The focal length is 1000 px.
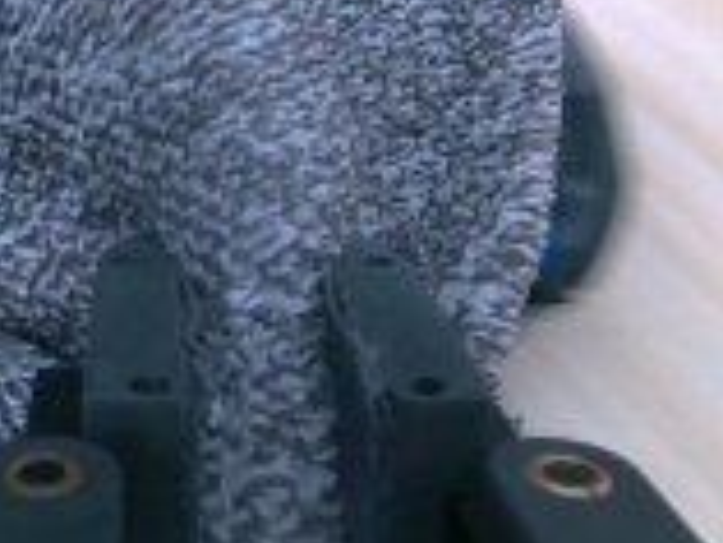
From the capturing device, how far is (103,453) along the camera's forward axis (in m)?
0.067

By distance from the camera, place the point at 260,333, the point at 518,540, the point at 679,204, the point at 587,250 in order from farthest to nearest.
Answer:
the point at 679,204
the point at 587,250
the point at 260,333
the point at 518,540

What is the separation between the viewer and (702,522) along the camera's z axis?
188 millimetres

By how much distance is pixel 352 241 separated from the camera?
9.9 cm

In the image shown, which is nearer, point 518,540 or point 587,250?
point 518,540

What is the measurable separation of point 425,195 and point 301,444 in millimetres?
35

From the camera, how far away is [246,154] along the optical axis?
95mm

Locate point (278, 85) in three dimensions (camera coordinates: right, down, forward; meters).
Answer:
(-0.008, -0.018, 0.097)

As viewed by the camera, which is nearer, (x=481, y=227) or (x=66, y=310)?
(x=66, y=310)

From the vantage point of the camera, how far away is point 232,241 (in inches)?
3.68

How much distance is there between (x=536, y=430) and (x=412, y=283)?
106 mm

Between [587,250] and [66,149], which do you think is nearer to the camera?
[66,149]

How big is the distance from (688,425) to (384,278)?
0.397 feet

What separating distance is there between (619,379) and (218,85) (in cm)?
12.4

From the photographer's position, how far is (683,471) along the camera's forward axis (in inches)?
7.55

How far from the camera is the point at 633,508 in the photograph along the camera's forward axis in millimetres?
71

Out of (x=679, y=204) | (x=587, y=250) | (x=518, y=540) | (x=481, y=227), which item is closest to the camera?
(x=518, y=540)

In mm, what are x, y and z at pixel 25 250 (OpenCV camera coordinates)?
(-32, -2, 91)

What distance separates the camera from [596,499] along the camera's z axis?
0.071 metres

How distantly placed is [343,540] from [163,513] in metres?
0.019

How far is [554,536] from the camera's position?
6.6cm

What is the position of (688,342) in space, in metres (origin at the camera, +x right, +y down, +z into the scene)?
(0.059, 0.013, 0.204)
